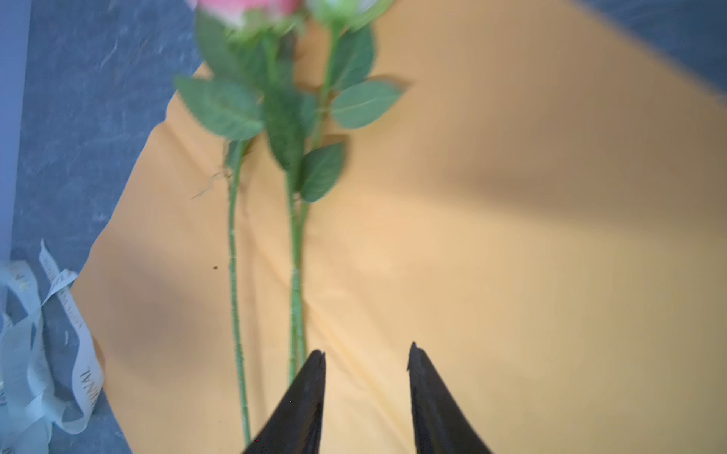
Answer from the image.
Question: At what distance from the camera does the spot at pixel column 308, row 300 appear? Roughly is fine.
Answer: Approximately 22 cm

Question: The spot at pixel column 132, row 296 is how far from the camera? Roughly is fine.
Answer: Approximately 30 cm

Question: How far away does the spot at pixel column 94, row 235 sit from the point where this was shot? Roughly is fine.
Answer: Approximately 32 cm

Question: does the spot at pixel column 226, row 202 sit closer to the lens than the spot at pixel column 498, row 332 does
Answer: No

Question: Of the spot at pixel column 650, row 72 and the spot at pixel column 119, row 145, which sits deeper in the scene?
Answer: The spot at pixel column 119, row 145

Question: Length of the straight line joining the spot at pixel column 498, row 332 and the spot at pixel column 132, row 296? Roughly is fine.
Answer: Approximately 38 cm

Question: If you stretched a string from the spot at pixel column 650, row 72 straight to the spot at pixel column 226, row 202, how long would it be? Roughly is fine.
Answer: Approximately 33 cm

